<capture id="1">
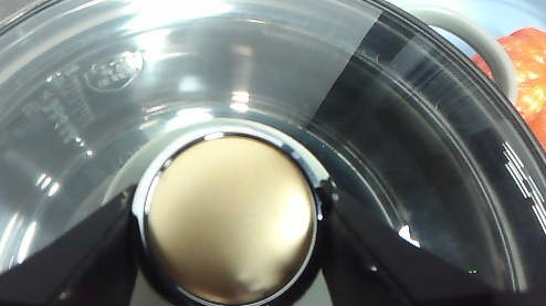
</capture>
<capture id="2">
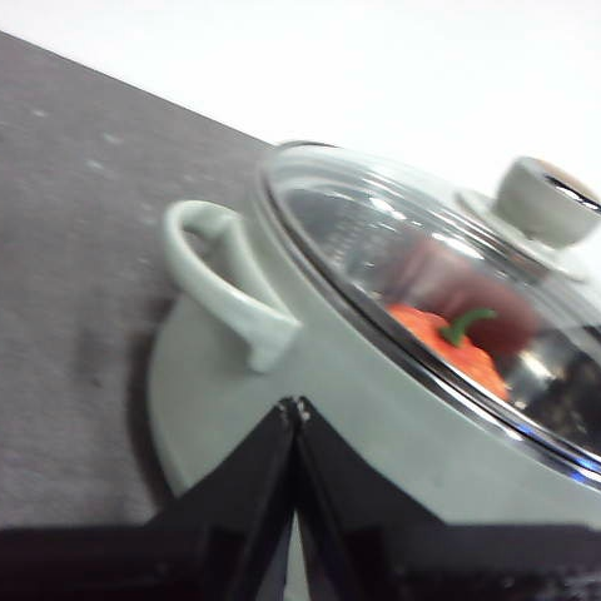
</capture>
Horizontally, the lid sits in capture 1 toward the left.
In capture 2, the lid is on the right.
